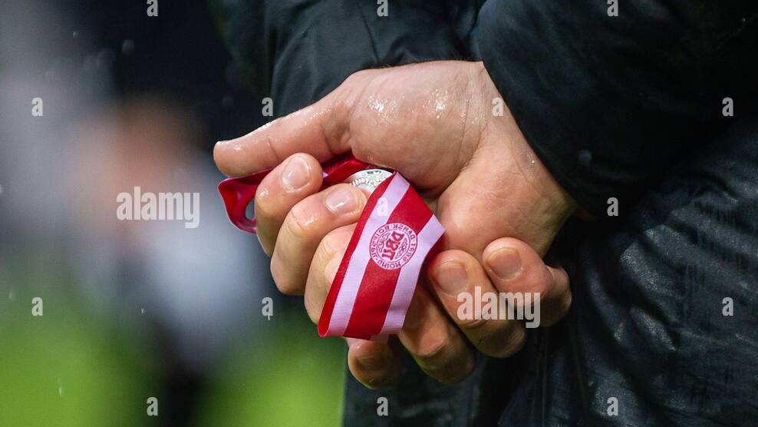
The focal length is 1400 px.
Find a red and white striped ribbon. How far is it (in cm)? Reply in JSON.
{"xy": [380, 263], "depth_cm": 61.1}
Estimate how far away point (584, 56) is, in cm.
58.3
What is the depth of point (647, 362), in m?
0.615
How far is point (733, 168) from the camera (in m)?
0.594
